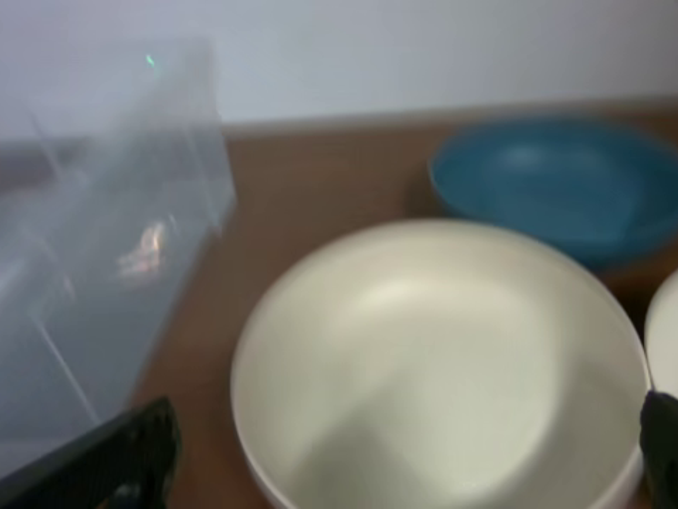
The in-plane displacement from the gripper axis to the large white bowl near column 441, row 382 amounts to 24mm right and 109mm down.
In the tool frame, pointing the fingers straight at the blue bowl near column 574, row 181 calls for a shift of 163mm right and 46mm down.
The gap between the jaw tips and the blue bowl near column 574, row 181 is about 387mm.
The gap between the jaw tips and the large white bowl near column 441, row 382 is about 180mm.
